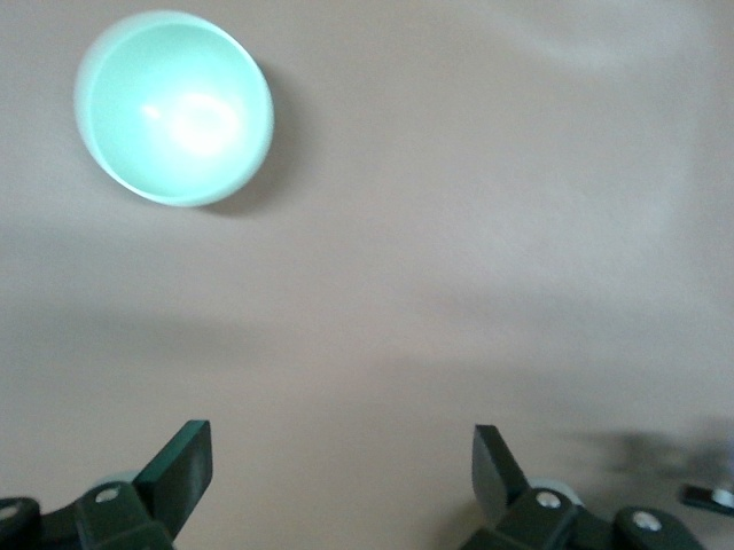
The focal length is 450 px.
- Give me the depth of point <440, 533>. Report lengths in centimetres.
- 42.4 centimetres
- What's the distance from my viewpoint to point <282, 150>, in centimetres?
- 38.1 centimetres
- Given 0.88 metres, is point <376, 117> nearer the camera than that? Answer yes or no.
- Yes
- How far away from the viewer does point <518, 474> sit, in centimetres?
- 11.7 centimetres
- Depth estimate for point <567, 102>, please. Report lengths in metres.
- 0.396 metres
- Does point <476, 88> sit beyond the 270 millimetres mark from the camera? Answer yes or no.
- Yes
